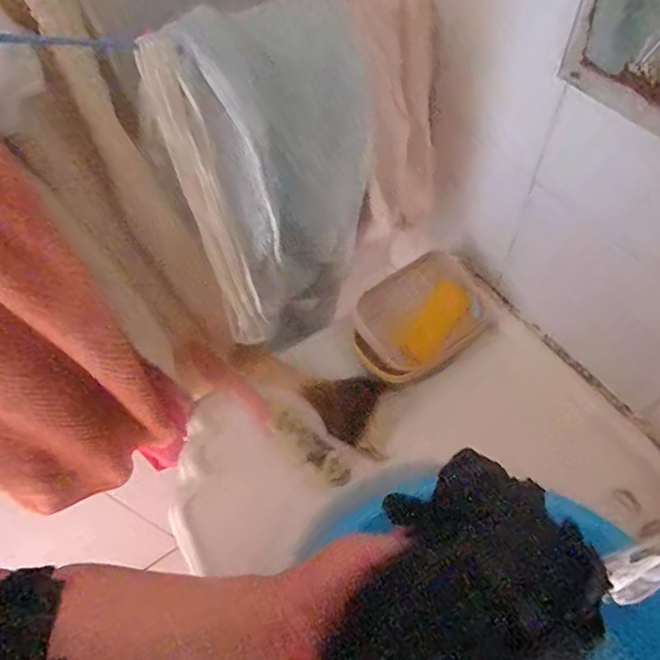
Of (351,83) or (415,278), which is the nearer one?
(351,83)

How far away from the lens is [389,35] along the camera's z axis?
17.57 inches

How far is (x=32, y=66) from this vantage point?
278 millimetres

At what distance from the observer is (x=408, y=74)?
47.6 centimetres

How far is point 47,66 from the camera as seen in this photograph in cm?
28.3

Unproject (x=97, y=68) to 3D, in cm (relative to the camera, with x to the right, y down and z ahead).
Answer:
(-13.3, -15.0, 30.3)

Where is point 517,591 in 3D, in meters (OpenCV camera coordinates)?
(0.113, 0.158, 0.309)

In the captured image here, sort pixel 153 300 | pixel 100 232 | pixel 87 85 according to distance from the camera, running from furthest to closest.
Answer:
pixel 153 300 > pixel 100 232 > pixel 87 85

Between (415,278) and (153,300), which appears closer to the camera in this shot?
(153,300)

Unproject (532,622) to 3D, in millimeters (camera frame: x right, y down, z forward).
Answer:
(120, 174, 303)

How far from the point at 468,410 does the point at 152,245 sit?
35.6cm

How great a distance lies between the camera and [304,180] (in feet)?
1.346

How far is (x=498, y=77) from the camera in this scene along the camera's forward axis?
50.6cm

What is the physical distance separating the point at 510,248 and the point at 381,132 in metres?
0.221

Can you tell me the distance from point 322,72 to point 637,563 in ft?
1.292

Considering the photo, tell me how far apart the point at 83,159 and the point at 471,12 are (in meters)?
0.363

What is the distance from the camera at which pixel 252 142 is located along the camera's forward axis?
0.346m

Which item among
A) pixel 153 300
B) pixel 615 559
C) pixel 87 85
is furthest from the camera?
pixel 153 300

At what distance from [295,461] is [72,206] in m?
0.295

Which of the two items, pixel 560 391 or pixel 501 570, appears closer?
pixel 501 570

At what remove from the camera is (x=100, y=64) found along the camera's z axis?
0.302 meters

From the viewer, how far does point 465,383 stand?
0.559m

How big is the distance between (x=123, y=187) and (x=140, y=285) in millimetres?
93
